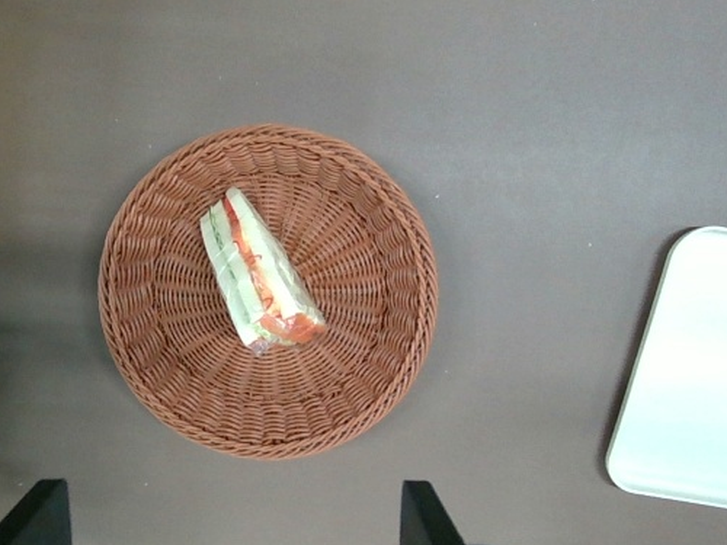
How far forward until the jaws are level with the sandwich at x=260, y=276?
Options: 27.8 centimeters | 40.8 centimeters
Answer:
27.8 centimeters
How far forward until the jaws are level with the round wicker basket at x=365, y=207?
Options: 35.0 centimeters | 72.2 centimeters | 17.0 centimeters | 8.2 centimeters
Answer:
35.0 centimeters
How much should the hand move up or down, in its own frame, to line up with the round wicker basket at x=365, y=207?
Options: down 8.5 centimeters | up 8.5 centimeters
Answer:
up 8.5 centimeters
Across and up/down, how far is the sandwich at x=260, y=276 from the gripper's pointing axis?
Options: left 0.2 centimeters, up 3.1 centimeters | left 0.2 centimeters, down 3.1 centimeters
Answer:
left 0.2 centimeters, up 3.1 centimeters
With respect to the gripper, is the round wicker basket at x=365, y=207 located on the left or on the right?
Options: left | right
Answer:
right
